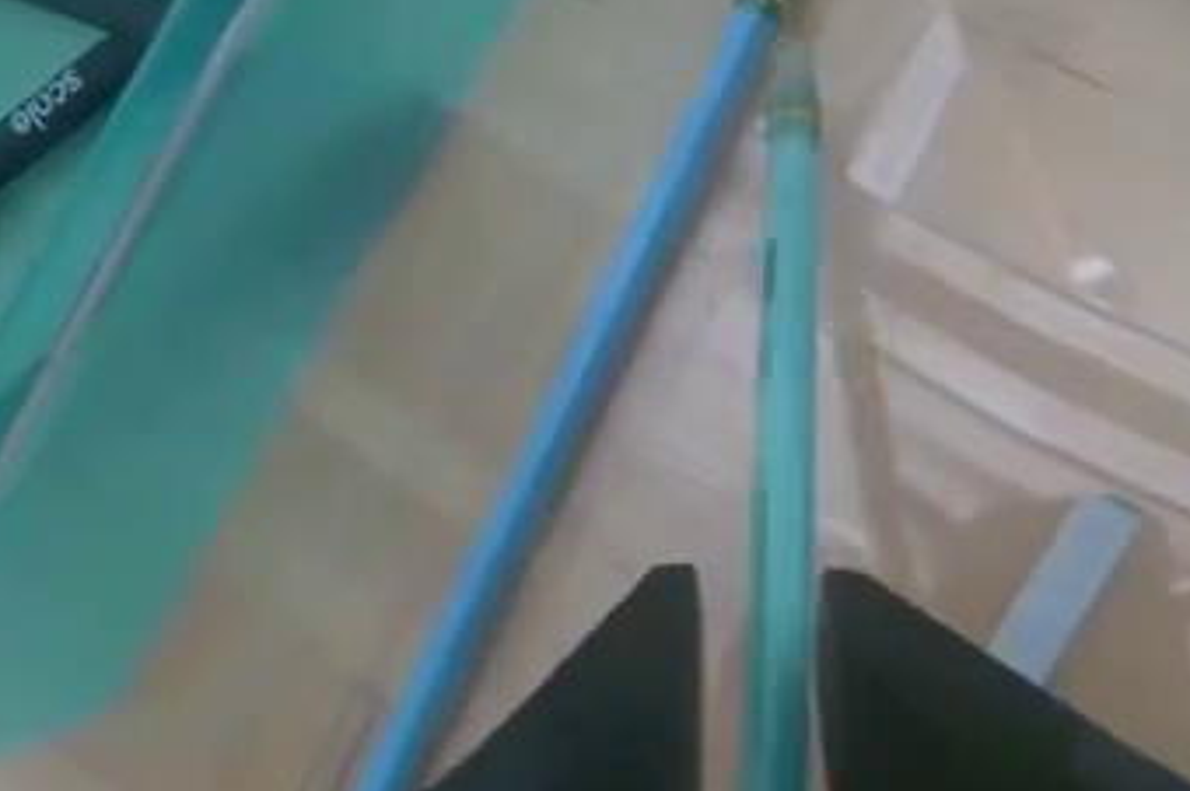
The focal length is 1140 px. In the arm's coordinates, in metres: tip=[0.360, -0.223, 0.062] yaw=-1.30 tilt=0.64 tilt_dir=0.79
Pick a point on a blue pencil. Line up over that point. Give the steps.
Blue pencil: pixel (670, 208)
Where the gripper would land: (882, 647)
Error right in the image ≈ -0.031 m
Error up in the image ≈ 0.072 m
Image right, in the arm's axes = (cos(yaw), sin(yaw)) = (cos(-1.30), sin(-1.30)) = (0.267, -0.964)
Image up, in the arm's axes = (-sin(yaw), cos(yaw)) = (0.964, 0.267)
Move = error right × image right + error up × image up = -0.031 × (0.267, -0.964) + 0.072 × (0.964, 0.267) = (0.061, 0.049) m
Goal = tip + move = (0.360, -0.223) + (0.061, 0.049) = (0.421, -0.174) m
Length of the move = √(0.061² + 0.049²) = 0.078 m
Lined up already (within 0.02 m)? 0.078 ≥ 0.02, so no
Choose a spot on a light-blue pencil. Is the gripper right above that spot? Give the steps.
Light-blue pencil: pixel (785, 358)
Where the gripper would land: (882, 647)
Error right in the image ≈ -0.013 m
Error up in the image ≈ 0.045 m
Image right, in the arm's axes = (cos(yaw), sin(yaw)) = (cos(-1.30), sin(-1.30)) = (0.267, -0.964)
Image up, in the arm's axes = (-sin(yaw), cos(yaw)) = (0.964, 0.267)
Move = error right × image right + error up × image up = -0.013 × (0.267, -0.964) + 0.045 × (0.964, 0.267) = (0.040, 0.025) m
Goal = tip + move = (0.360, -0.223) + (0.040, 0.025) = (0.400, -0.198) m
Length of the move = √(0.040² + 0.025²) = 0.047 m
Lined up (within 0.02 m)? 0.047 ≥ 0.02, so no
